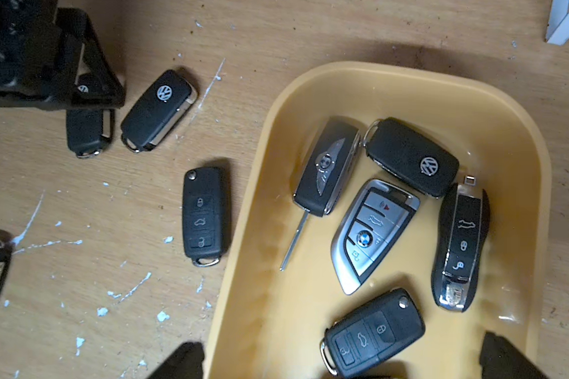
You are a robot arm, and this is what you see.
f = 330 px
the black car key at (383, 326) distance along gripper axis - 89 mm
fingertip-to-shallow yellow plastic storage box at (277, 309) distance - 161 mm
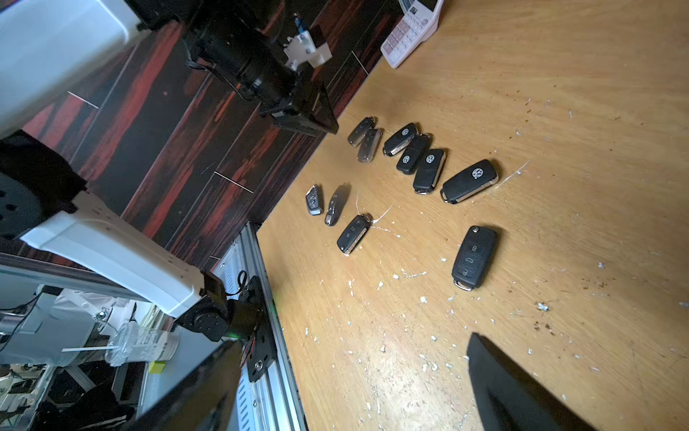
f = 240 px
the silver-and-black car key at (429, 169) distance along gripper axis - 282 mm
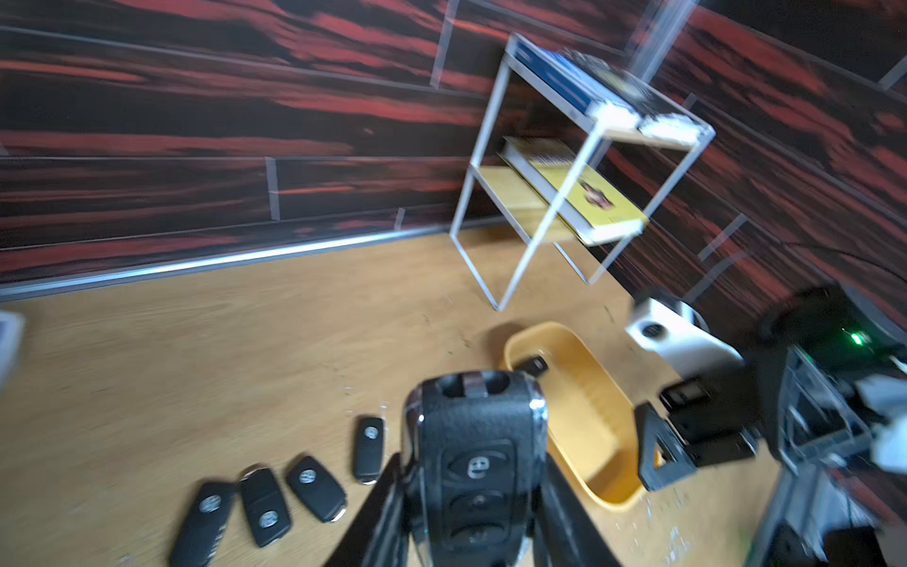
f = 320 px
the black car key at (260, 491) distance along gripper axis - 136 mm
